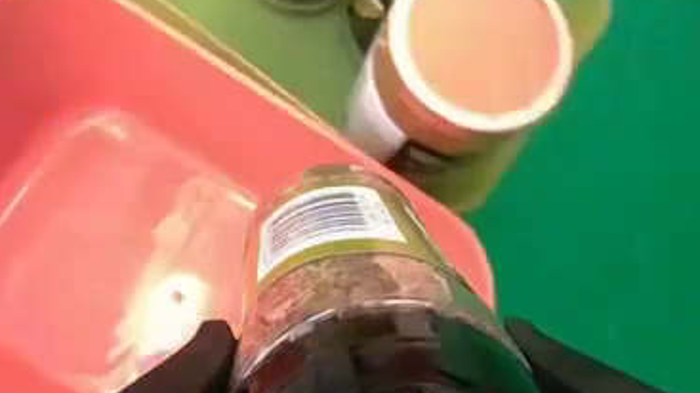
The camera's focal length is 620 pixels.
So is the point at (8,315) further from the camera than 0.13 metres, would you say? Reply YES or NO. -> YES
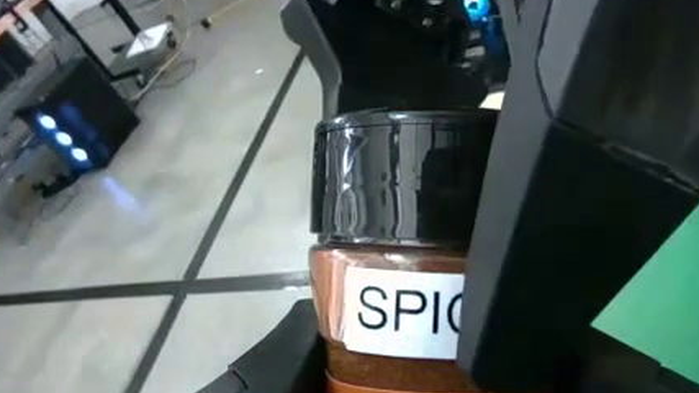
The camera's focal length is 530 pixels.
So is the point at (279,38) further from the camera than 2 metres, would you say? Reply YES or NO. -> YES
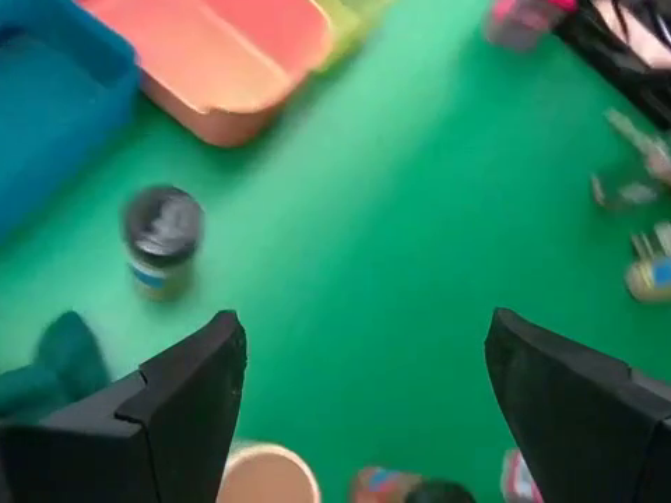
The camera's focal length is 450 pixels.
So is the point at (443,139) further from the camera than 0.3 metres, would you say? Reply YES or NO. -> YES
